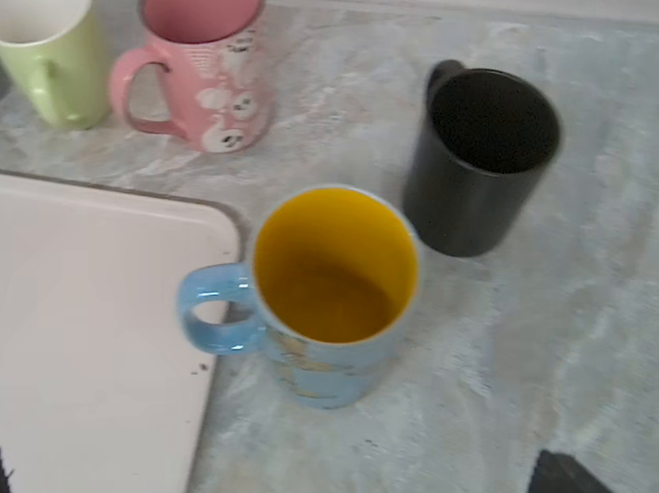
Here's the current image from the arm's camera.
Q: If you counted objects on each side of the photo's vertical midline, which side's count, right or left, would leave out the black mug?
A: left
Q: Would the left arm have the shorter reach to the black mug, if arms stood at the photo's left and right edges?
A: no
